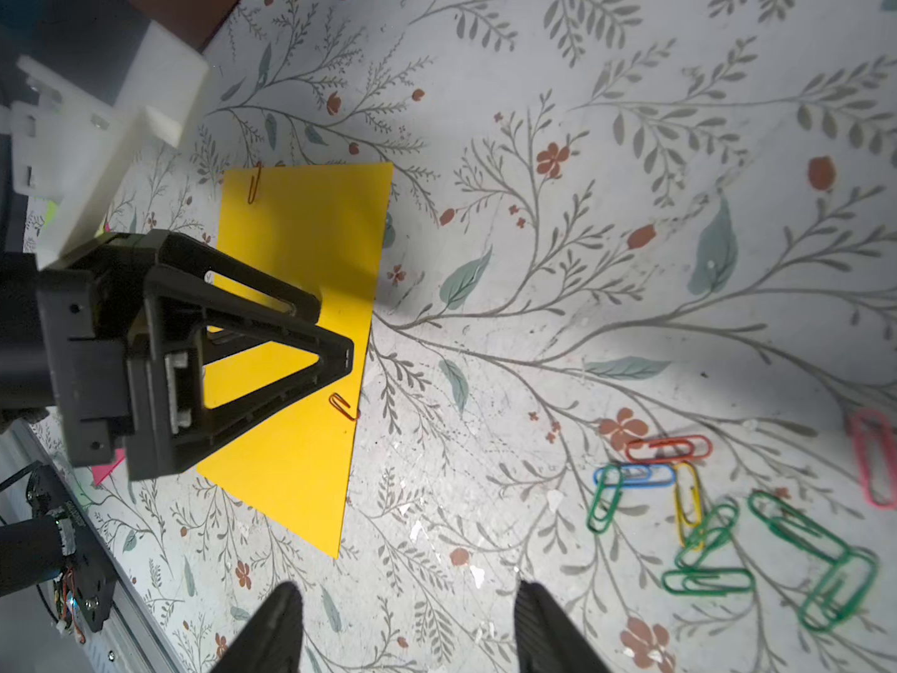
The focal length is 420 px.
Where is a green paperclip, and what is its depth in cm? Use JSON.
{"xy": [837, 610], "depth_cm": 13.0}
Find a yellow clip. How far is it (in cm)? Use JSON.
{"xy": [688, 524], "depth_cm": 15.0}
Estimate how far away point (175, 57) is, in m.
0.13
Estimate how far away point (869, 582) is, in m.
0.12
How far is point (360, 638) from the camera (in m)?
0.24
